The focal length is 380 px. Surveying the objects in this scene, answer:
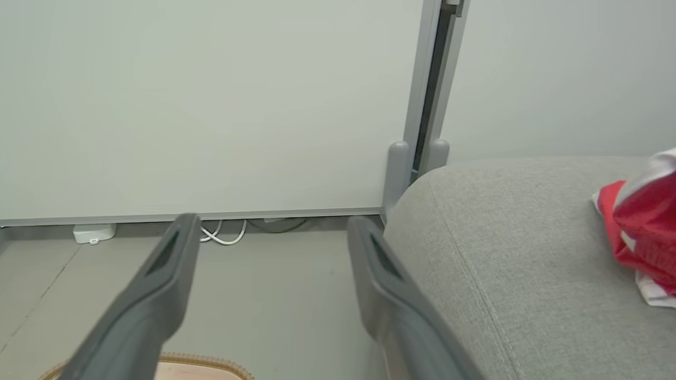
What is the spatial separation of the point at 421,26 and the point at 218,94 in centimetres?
37.6

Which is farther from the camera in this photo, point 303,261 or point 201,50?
point 303,261

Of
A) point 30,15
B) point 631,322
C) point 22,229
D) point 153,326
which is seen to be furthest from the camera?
point 22,229

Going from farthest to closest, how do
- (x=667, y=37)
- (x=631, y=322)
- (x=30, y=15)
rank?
1. (x=667, y=37)
2. (x=30, y=15)
3. (x=631, y=322)

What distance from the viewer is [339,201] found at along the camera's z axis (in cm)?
85.1

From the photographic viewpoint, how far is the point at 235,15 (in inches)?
24.35

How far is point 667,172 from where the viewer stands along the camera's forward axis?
0.815ft

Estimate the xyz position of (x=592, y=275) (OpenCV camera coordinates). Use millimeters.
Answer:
(195, 66, 313)

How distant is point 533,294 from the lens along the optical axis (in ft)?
1.003

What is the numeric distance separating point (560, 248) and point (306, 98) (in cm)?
49.9

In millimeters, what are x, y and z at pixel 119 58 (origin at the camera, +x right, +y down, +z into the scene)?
(-390, -238, 623)

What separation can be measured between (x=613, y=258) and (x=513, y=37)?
0.500 metres

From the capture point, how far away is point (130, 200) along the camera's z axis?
0.780 m

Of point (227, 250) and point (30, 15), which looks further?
point (227, 250)

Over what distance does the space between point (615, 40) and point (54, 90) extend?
1.018 meters

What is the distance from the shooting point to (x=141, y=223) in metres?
0.902

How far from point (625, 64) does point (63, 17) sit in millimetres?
998

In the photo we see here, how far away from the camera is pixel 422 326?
72 millimetres

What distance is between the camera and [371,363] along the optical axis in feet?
2.063

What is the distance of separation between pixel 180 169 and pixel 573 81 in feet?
2.557

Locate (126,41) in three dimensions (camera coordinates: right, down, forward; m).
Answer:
(-0.367, -0.262, 0.610)

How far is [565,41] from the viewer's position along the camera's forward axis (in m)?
0.715

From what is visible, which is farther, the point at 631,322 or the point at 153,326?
the point at 631,322
